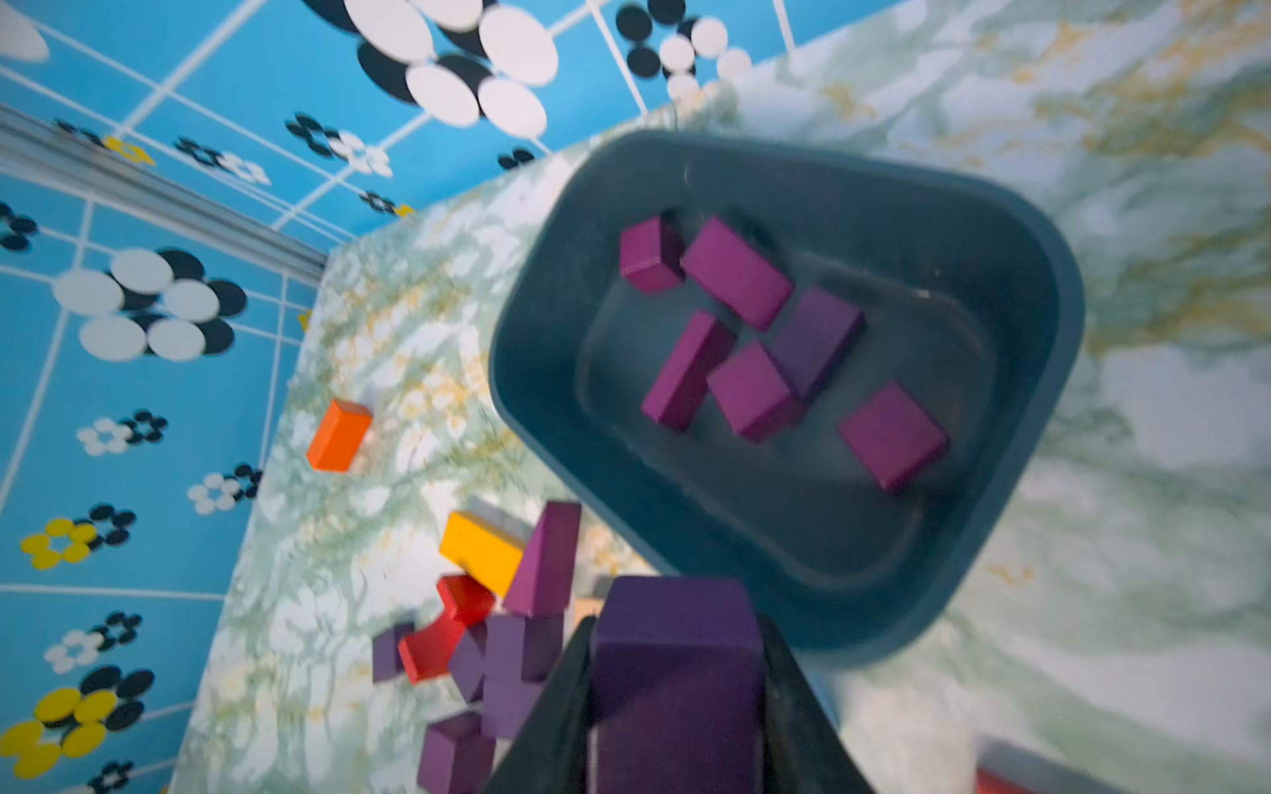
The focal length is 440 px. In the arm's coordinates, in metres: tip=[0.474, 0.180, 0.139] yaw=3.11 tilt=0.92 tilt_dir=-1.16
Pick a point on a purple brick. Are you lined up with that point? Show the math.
Purple brick: pixel (678, 653)
Where the gripper would land if lowered vertically: (663, 640)
Error right in the image ≈ 0.014 m
Error up in the image ≈ 0.002 m
Image right, in the arm's axes = (cos(yaw), sin(yaw)) = (cos(3.11), sin(3.11)) = (-1.000, 0.032)
Image up, in the arm's axes = (-sin(yaw), cos(yaw)) = (-0.032, -1.000)
Move = error right * image right + error up * image up = 0.014 * (-1.000, 0.032) + 0.002 * (-0.032, -1.000) = (-0.014, -0.002) m
Target = tip + move = (0.474, 0.180) + (-0.014, -0.002) = (0.460, 0.178) m
Length of the move = sqrt((-0.014)^2 + (-0.002)^2) = 0.014 m
Lined up (within 0.02 m)? 0.014 < 0.02, so yes
